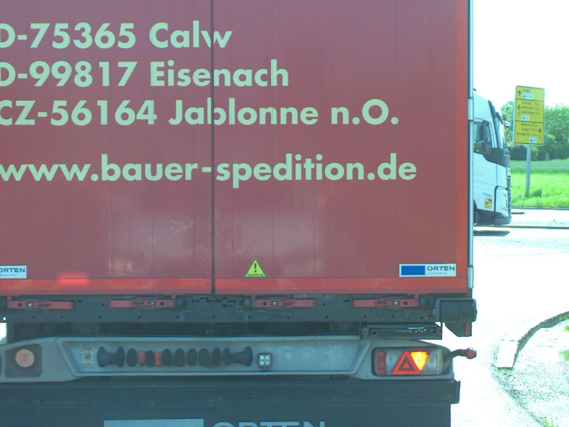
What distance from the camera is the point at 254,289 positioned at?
646 cm

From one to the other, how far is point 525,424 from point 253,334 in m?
1.80

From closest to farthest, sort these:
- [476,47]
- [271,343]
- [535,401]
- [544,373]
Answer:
[476,47] → [271,343] → [535,401] → [544,373]

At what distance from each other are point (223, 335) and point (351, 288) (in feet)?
10.2

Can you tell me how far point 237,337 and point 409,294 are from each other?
2969mm

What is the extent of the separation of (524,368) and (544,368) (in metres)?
0.41

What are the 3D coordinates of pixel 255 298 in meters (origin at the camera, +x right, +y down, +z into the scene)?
(-0.14, 0.41, 6.44)

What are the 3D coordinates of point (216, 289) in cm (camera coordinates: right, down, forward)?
(-33, 36, 645)

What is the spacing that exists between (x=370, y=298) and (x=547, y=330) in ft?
22.6

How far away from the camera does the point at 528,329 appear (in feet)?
43.6

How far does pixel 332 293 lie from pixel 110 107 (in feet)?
4.55

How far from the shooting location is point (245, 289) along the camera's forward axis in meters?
6.45

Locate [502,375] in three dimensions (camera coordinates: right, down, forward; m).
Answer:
(1.69, 1.25, 10.42)

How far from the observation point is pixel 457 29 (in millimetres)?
6479

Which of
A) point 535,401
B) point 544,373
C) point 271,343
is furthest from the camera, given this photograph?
point 544,373

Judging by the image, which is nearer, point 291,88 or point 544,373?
point 291,88

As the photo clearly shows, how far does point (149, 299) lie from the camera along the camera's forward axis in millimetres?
6497

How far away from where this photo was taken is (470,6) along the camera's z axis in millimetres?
6472

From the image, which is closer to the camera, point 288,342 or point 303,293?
point 303,293

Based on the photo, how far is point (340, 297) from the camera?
651 cm

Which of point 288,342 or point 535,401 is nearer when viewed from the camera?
point 288,342

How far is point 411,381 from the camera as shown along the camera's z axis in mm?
6678

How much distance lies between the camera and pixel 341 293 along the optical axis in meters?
6.46
